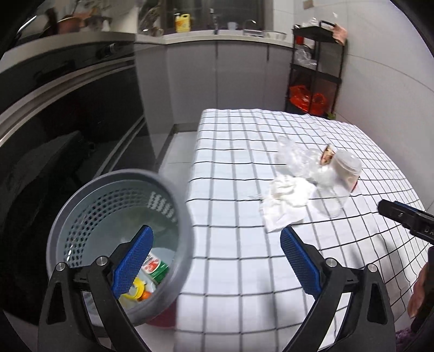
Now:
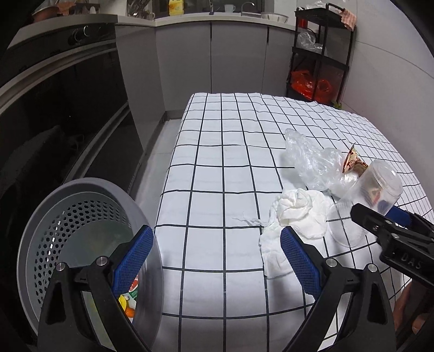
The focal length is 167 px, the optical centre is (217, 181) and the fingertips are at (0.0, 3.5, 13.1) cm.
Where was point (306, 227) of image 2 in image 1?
[292, 199]
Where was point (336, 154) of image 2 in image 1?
[316, 152]
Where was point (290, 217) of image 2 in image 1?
[280, 192]
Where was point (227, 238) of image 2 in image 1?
[238, 207]
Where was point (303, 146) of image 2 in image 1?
[291, 147]
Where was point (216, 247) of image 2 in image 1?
[230, 212]
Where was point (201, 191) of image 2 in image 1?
[218, 178]
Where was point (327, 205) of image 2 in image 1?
[309, 187]
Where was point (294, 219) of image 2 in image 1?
[283, 194]
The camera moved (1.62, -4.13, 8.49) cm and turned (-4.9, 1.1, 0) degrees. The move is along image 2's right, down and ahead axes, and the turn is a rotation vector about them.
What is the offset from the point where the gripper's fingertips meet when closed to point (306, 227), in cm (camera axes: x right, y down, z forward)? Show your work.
Same point in image 1: (292, 199)
Lens distortion: too large to triangulate
Depth by eye ≈ 14.9 cm
Right of the camera ≈ 9.1 cm
Down from the camera ≈ 4.7 cm
Offset = (right, down, depth) - fingertips = (9.1, 4.7, 14.9) - (0.0, 3.5, 13.1) = (9.1, 1.2, 1.8) cm
If I closed now, would that point be between the fingertips? no
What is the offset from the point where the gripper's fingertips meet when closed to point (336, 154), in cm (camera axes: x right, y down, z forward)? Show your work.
Same point in image 1: (316, 152)
Lens distortion: too large to triangulate
Depth by eye ≈ 19.1 cm
Right of the camera ≈ 17.0 cm
Down from the camera ≈ -3.8 cm
Offset = (right, down, depth) - fingertips = (17.0, -3.8, 19.1) - (0.0, 3.5, 13.1) = (17.0, -7.3, 6.0) cm
If I closed now, would that point be between the fingertips? no
